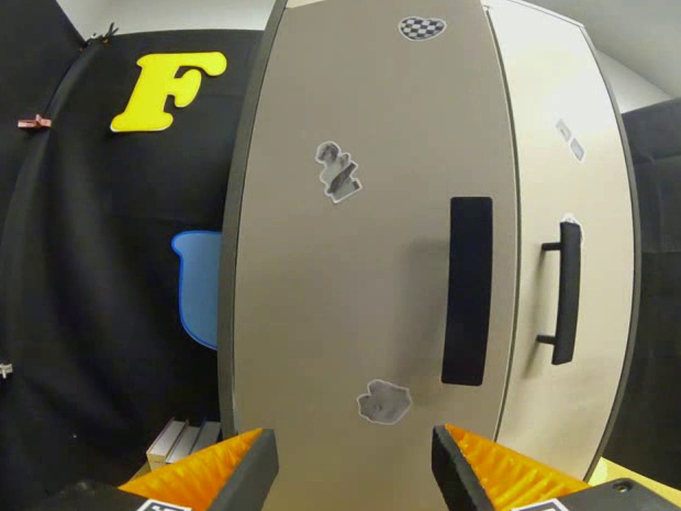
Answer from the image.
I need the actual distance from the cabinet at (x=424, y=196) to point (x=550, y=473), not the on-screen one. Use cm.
25.5 cm
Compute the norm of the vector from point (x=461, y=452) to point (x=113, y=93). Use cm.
112.8 cm
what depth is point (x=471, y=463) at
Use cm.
10.4 cm
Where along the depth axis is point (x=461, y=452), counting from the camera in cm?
11.5 cm
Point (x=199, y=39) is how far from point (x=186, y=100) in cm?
28.0 cm
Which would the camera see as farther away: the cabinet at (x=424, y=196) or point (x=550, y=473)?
The cabinet at (x=424, y=196)
